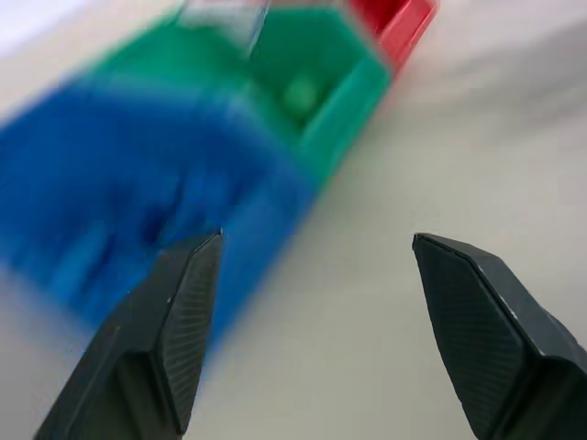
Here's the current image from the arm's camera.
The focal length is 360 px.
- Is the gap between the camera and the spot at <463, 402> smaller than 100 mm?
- yes
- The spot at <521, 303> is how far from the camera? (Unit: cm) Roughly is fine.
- I'd say 6 cm.
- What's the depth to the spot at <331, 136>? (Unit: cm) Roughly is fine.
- 22 cm or so.
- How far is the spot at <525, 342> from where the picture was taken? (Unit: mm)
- Approximately 59 mm.
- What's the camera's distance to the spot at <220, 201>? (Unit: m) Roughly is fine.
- About 0.20 m.
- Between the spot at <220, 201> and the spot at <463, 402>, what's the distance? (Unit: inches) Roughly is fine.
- Looks like 6 in.
